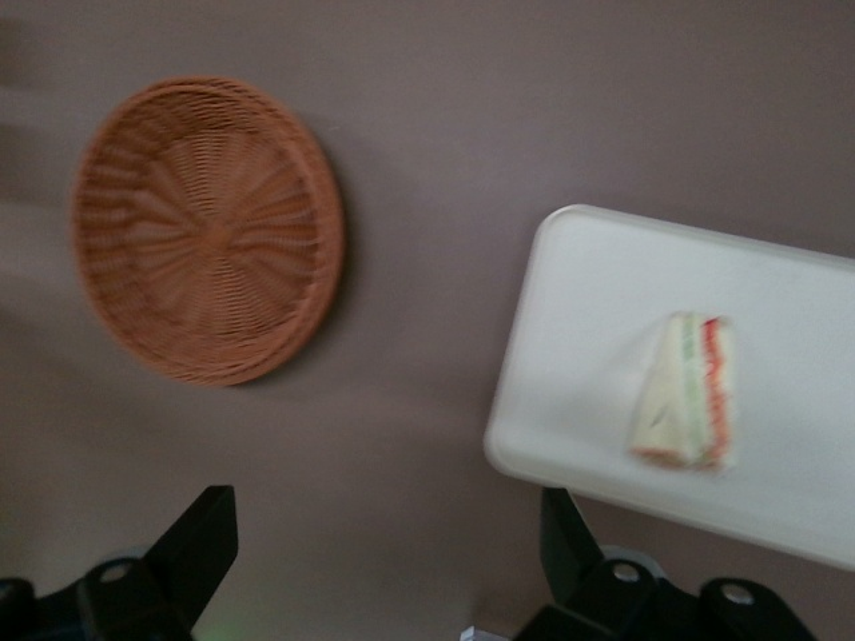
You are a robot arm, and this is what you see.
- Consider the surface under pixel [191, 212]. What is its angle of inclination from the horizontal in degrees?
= 1
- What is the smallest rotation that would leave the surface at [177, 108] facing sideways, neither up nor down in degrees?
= 28
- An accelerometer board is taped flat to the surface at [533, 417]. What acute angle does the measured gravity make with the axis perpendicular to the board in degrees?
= 1
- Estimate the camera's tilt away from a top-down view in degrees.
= 12
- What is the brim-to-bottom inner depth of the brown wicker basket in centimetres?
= 4.7
